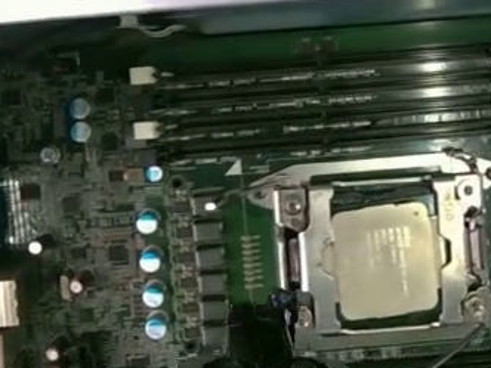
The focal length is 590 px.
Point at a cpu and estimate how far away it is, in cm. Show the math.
Location: (388, 257)
Edges: (378, 206), (394, 317)
Span in the image = √((394 − 378)² + (317 − 206)²) = 112 px
True span ≈ 4.4 cm
Distance = focal length × true span / span in the image = 590 × 4.4 / 112 = 23.2 cm
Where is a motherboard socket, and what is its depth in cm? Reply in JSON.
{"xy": [299, 254], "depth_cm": 23.1}
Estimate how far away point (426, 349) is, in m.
0.236
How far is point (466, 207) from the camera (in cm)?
23.2
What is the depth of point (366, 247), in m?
0.229
